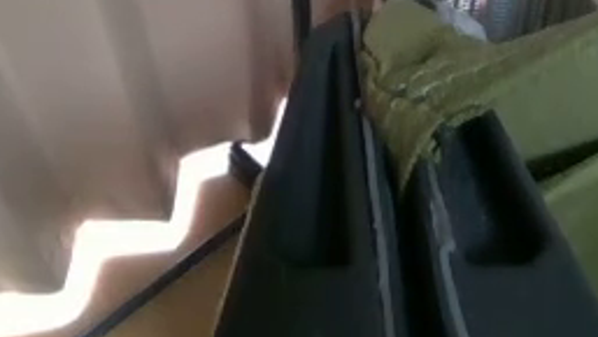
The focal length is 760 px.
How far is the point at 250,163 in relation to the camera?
1247 millimetres

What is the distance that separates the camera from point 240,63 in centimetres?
111.5

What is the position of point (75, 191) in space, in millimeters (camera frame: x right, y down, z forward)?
(-313, 30, 1094)

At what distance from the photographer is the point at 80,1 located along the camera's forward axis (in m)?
0.823

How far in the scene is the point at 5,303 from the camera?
111.1 centimetres

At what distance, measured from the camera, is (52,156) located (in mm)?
1024

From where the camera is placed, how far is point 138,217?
1165mm

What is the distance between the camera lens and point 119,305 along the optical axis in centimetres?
113.4

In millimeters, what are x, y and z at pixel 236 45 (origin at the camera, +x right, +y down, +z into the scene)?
(-89, -179, 1083)

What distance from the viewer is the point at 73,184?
107.9cm

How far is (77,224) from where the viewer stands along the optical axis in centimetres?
114.6
